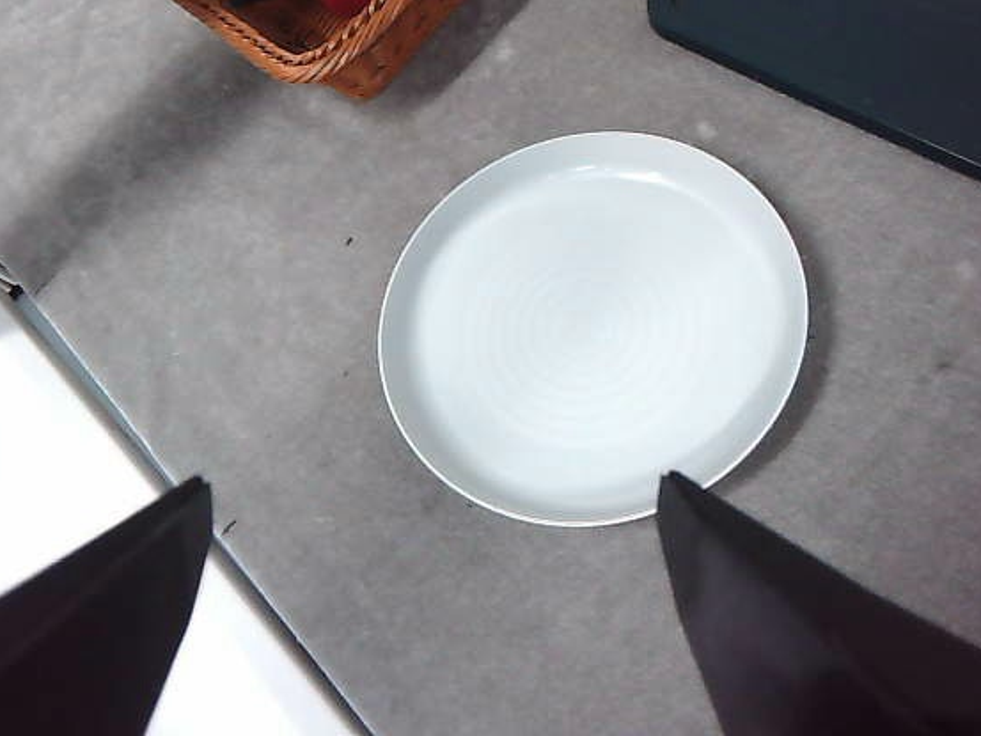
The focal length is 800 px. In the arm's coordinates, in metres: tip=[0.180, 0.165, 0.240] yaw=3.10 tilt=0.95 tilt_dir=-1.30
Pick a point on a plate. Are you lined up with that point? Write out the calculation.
Plate: at (591, 332)
Going straight down, the gripper lands at: (657, 659)
Offset right in the picture ~ -0.011 m
Offset up in the picture ~ 0.133 m
Picture right, in the arm's axes = (cos(yaw), sin(yaw)) = (cos(3.10), sin(3.10)) = (-0.999, 0.042)
Picture up, in the arm's axes = (-sin(yaw), cos(yaw)) = (-0.042, -0.999)
Move = offset right * picture right + offset up * picture up = -0.011 * (-0.999, 0.042) + 0.133 * (-0.042, -0.999) = (0.005, -0.133) m
Target = tip + move = (0.180, 0.165) + (0.005, -0.133) = (0.185, 0.032) m
Distance to move = sqrt(0.005**2 + (-0.133)**2) = 0.133 m
Lined up (within 0.02 m)? 0.133 >= 0.02, so no
